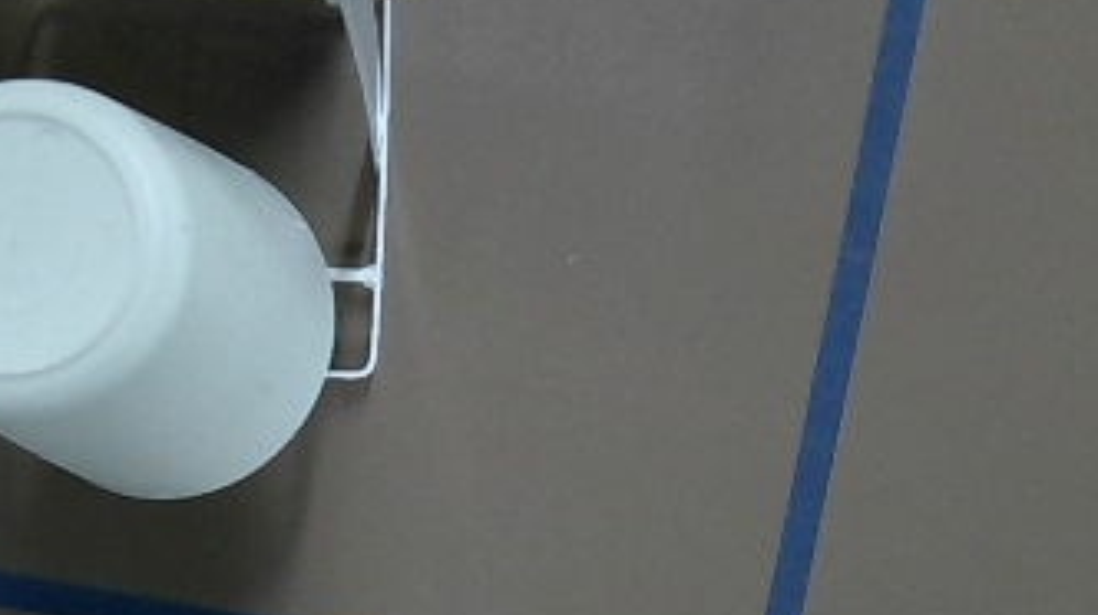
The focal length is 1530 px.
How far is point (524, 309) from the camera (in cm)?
41.3
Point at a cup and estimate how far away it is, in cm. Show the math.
Pixel: (84, 279)
Endpoints: (20, 442), (174, 134)
Span in pixels = sqrt((174 - 20)**2 + (442 - 134)**2) = 344 px
Physical span ~ 5.9 cm
Depth = focal length * physical span / span in pixels = 1530 * 5.9 / 344 = 26.2 cm
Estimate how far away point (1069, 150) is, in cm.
41.3
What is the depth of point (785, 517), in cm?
41.8
